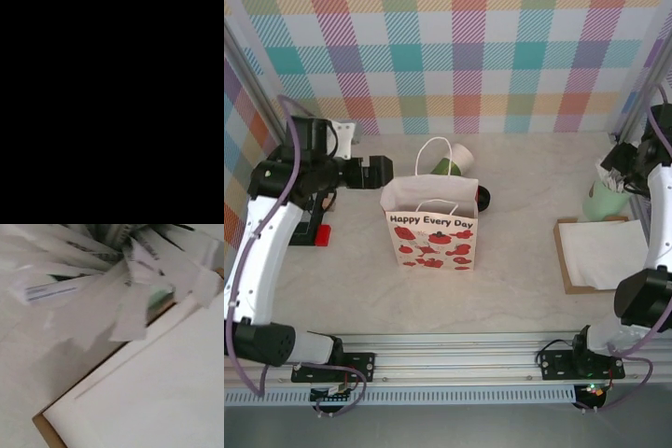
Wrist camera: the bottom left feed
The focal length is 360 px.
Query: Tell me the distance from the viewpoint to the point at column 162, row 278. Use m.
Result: 0.162 m
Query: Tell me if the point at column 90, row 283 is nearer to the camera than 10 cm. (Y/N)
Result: N
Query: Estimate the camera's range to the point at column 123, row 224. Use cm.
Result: 23.2 cm
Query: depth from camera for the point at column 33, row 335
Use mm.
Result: 376 mm
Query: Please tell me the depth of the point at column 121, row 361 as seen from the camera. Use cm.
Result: 32.4 cm
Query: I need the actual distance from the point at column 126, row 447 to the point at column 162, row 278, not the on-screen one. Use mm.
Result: 203 mm
